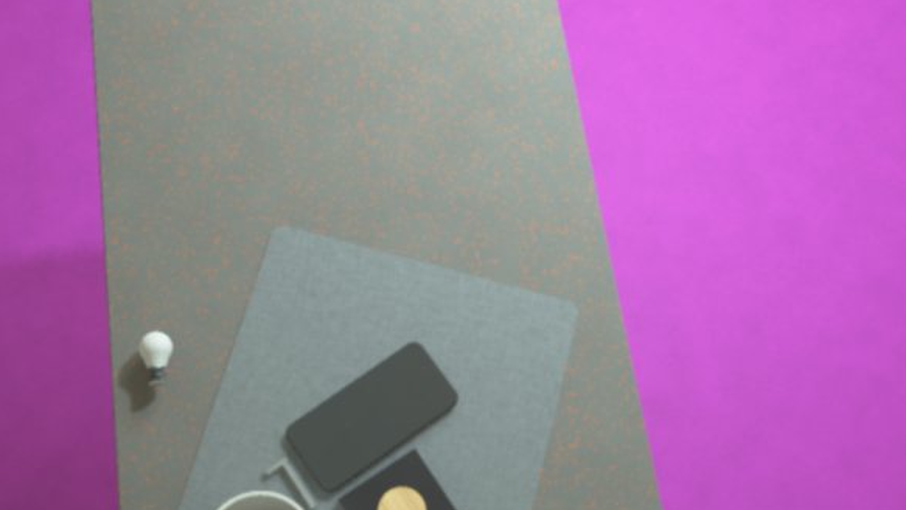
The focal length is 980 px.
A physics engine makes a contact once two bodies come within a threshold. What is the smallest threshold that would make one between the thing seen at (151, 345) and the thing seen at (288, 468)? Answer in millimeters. 128 mm
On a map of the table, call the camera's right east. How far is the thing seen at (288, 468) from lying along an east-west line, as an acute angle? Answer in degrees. 54 deg
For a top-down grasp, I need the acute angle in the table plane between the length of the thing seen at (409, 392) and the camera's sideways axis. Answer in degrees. 36 deg
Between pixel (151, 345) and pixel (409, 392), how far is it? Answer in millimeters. 251 mm
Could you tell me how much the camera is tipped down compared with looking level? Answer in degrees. 70 deg
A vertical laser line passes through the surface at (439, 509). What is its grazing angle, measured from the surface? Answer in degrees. 90 deg
